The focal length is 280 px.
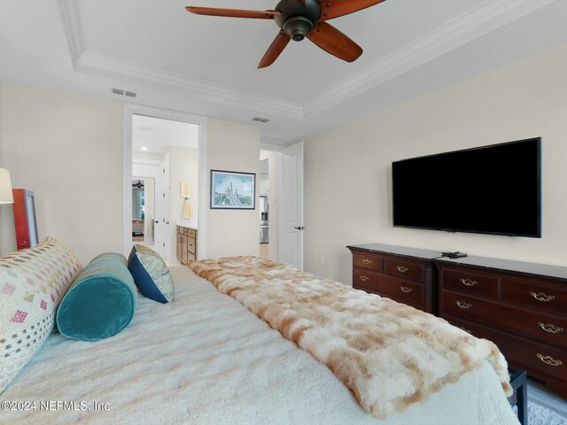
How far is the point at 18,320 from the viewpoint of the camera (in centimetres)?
86

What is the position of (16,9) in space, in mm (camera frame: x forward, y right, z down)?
(1904, -1801, -1371)

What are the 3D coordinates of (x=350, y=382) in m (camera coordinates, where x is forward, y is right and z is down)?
(0.85, 0.20, 0.51)

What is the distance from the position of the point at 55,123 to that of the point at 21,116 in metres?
0.28

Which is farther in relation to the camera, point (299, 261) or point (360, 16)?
point (299, 261)

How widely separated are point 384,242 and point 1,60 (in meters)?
4.33

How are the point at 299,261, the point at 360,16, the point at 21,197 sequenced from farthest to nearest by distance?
the point at 299,261, the point at 21,197, the point at 360,16

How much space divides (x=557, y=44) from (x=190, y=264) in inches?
137

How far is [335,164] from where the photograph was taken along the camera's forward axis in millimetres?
4461

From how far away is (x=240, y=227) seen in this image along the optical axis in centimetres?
440

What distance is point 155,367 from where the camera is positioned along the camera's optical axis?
92 cm

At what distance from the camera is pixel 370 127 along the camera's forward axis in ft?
12.6

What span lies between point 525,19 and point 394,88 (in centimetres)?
117

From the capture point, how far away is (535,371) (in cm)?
195

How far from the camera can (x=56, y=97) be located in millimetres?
3143

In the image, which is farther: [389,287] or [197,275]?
[389,287]

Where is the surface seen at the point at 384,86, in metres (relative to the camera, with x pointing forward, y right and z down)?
(3.00, 1.08, -1.34)

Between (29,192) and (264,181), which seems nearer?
(29,192)

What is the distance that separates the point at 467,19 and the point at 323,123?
2.27 m

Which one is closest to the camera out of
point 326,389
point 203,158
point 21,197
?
point 326,389

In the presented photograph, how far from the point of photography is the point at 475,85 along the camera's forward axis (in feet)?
9.05

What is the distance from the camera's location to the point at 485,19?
6.88 feet

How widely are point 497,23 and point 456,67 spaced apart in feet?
1.79
